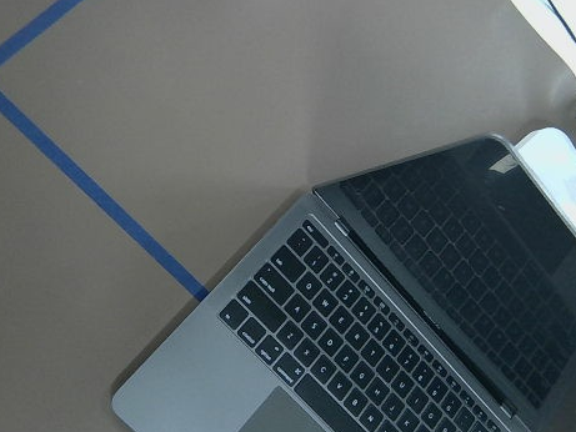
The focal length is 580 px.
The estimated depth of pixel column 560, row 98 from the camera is 59.4 centimeters.
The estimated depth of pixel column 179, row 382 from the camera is 41.7 centimeters.
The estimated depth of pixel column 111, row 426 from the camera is 40.0 centimeters.
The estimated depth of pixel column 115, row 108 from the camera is 42.5 centimeters.
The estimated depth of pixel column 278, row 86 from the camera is 47.5 centimeters.
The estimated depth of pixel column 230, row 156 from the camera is 45.3 centimeters.
